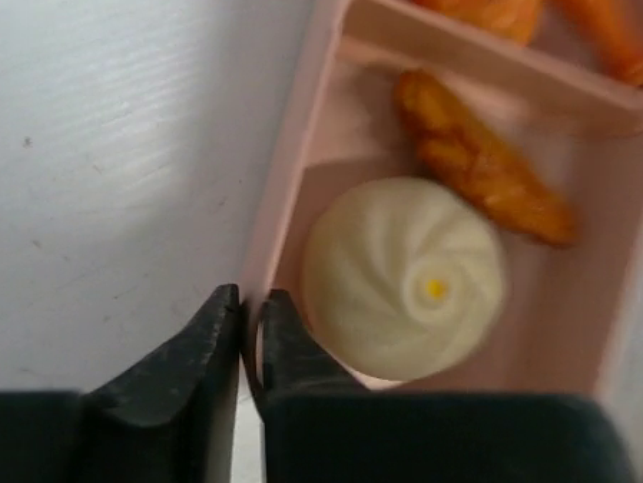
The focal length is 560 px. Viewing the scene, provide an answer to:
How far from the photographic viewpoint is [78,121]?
14.3 cm

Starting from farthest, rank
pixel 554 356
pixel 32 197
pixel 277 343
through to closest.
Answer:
1. pixel 554 356
2. pixel 32 197
3. pixel 277 343

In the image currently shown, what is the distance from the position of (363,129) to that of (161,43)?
0.207 feet

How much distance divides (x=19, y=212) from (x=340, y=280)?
0.085 metres

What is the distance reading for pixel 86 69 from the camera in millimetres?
143

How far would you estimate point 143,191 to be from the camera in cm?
15.4

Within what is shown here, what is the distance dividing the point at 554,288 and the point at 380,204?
59 mm

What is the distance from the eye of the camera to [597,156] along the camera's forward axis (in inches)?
6.52

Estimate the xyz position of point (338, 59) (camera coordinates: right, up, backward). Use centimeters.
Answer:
(0.5, 5.3, -16.5)

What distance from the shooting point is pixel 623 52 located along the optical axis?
0.157 meters

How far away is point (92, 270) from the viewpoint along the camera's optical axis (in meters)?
0.150

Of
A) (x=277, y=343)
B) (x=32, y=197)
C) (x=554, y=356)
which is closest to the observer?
(x=277, y=343)

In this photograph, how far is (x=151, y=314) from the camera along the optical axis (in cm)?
15.9

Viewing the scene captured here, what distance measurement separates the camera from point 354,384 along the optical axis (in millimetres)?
85

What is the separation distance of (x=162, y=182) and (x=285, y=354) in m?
0.080

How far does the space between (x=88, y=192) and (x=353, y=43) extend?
0.282 ft

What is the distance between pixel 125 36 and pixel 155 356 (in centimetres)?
9.3

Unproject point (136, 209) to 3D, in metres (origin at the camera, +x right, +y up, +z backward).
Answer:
(-0.052, 0.009, -0.153)

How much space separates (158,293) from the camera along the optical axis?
0.522ft

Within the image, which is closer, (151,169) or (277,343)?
(277,343)

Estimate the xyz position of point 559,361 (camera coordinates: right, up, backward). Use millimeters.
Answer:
(65, -33, -160)

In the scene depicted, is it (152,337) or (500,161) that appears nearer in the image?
(152,337)

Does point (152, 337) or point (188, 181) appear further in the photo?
point (188, 181)
